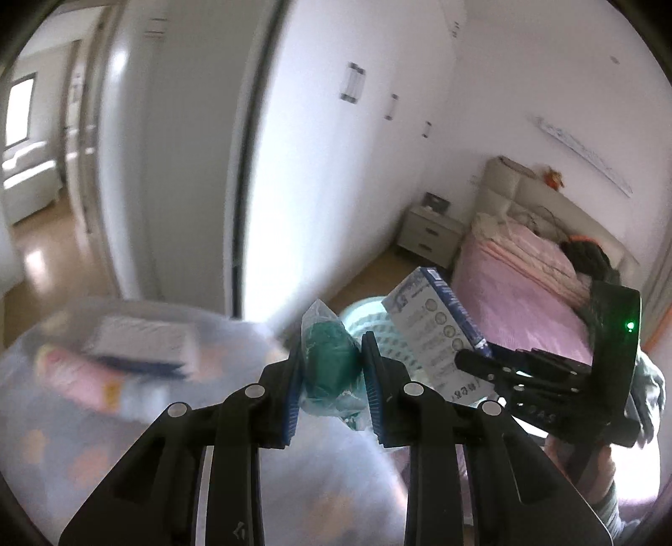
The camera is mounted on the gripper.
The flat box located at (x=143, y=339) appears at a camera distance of 203 mm.
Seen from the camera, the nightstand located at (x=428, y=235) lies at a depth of 1997 mm.
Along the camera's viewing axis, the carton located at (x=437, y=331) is 201 mm out.
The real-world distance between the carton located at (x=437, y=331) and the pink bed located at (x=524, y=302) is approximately 1142 mm.
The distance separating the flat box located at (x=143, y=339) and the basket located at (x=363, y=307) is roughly 332 mm.
